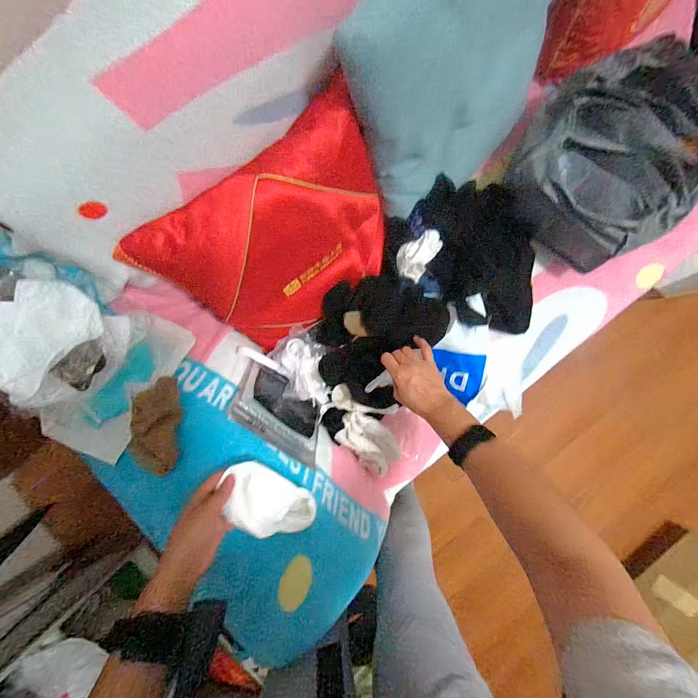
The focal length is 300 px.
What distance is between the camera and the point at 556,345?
2.171 feet

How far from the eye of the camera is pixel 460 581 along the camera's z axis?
1.109 meters

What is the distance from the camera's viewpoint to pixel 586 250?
0.566m

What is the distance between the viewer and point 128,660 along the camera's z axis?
28.9cm

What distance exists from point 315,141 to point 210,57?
12.6cm

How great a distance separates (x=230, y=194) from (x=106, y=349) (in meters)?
0.252

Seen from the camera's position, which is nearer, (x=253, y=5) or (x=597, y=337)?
(x=253, y=5)

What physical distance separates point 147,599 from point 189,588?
4.6cm

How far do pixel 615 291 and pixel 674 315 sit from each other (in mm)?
816

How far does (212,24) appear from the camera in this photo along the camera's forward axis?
0.939ft

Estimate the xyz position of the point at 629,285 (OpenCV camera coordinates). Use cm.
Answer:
(61.1, -13.8, 66.0)

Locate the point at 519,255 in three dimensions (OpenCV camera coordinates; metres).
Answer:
(0.336, -0.184, 0.598)

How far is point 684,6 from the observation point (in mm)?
645

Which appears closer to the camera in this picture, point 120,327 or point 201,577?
point 201,577

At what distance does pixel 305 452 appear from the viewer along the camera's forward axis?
20.22 inches

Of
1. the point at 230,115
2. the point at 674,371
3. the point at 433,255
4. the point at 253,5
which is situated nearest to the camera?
the point at 253,5

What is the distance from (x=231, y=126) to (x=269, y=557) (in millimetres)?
558

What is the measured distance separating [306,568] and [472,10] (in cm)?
72.9

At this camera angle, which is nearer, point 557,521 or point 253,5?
point 253,5

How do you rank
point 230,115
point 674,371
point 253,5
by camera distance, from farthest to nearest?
point 674,371 > point 230,115 > point 253,5

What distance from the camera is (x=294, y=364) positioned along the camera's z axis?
571mm

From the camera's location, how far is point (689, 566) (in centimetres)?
106.9

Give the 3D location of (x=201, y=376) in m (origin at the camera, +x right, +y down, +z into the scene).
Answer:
(-0.231, 0.043, 0.475)
